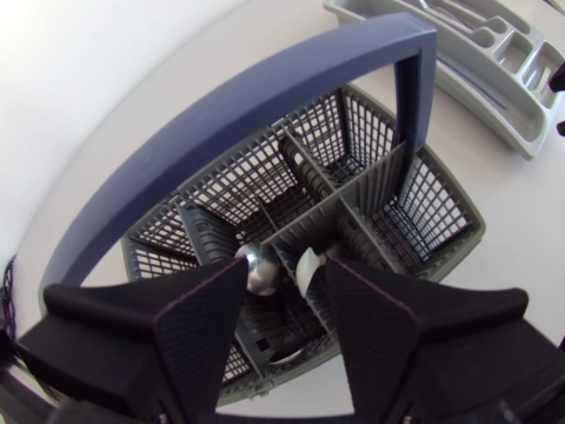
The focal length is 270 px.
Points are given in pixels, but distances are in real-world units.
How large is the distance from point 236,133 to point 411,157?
13.1 centimetres

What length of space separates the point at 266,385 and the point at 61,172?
0.661 m

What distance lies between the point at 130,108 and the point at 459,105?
1.880 ft

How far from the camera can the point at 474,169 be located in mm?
237

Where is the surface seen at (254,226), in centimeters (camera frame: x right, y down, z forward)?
(-2.8, 1.5, 26.6)

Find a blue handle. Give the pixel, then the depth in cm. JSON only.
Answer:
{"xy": [272, 106], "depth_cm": 6.2}

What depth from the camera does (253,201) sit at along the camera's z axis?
252 mm

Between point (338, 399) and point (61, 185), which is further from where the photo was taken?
point (61, 185)

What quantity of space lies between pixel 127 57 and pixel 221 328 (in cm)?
57.8

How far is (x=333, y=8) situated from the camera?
0.297 meters

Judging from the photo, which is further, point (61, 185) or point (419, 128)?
point (61, 185)

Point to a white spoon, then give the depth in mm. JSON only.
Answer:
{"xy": [305, 270], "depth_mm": 143}

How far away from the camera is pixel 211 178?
194 mm

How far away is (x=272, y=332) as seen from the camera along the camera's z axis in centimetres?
18.1

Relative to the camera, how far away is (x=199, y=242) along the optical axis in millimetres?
190

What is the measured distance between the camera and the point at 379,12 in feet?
1.044

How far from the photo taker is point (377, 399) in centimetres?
5.5

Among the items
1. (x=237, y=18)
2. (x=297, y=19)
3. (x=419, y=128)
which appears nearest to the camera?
(x=419, y=128)

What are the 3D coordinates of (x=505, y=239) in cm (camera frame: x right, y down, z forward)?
(23.3, 3.4, 20.7)
